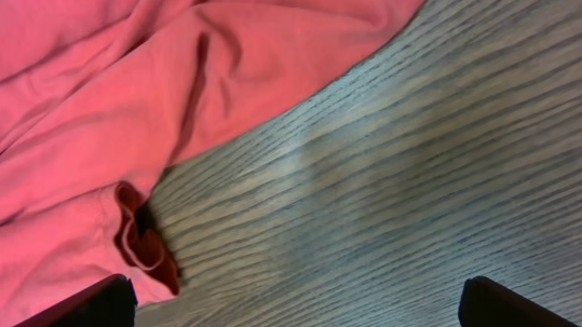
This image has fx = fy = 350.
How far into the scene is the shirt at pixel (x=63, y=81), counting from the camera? ~0.237 meters
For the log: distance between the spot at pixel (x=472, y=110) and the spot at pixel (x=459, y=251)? ~0.078 meters
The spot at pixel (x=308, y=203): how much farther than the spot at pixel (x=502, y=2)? ~0.045 meters
